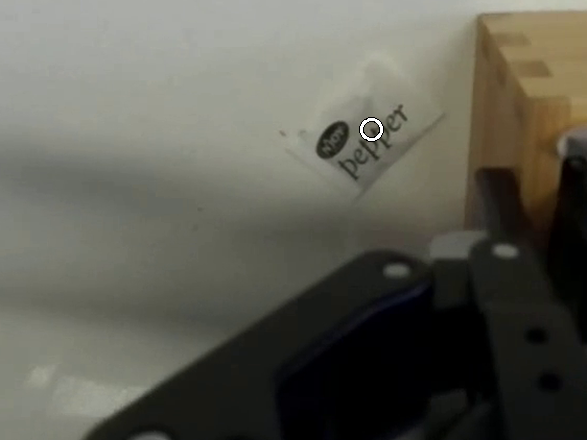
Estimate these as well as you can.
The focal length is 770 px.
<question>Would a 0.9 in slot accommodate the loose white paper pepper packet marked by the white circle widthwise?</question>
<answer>no</answer>
